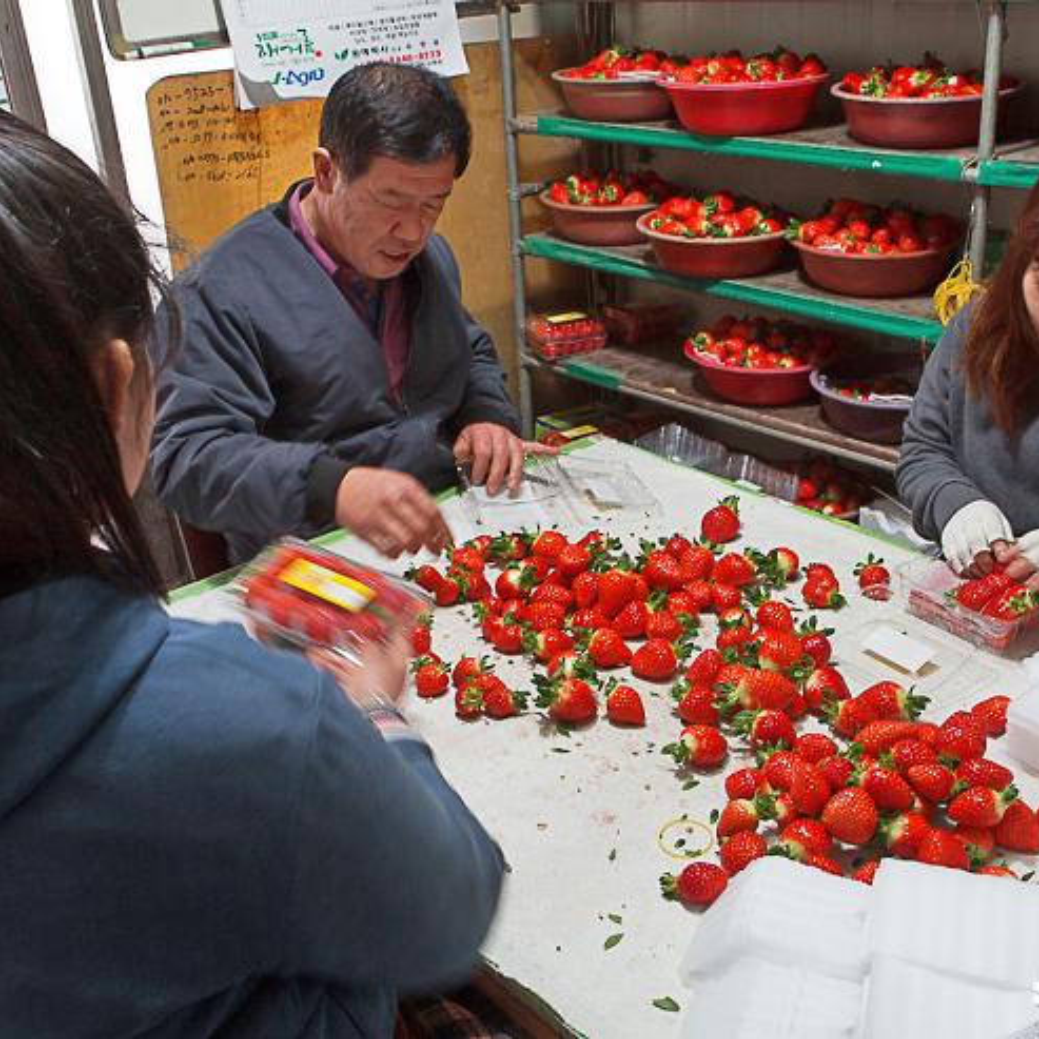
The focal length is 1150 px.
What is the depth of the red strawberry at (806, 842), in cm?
135.4
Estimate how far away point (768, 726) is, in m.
1.53
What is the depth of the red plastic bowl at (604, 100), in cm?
366.6
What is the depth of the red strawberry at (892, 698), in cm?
156.8
